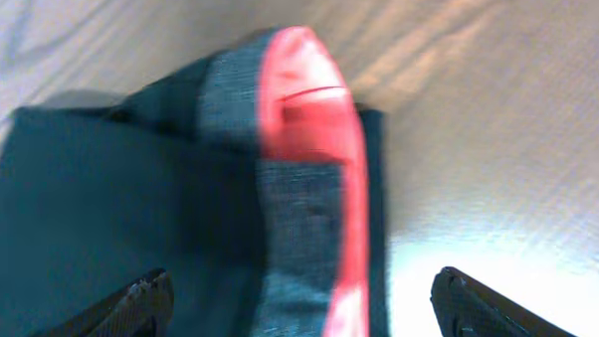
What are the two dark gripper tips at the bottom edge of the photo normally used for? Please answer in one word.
Grasping
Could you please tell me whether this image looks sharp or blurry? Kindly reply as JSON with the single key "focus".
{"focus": "blurry"}
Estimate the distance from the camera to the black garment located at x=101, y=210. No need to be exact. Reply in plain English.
The estimated depth of the black garment located at x=101, y=210 from the camera is 19cm.
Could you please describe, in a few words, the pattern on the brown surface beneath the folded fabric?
Streaky, wood-like grain
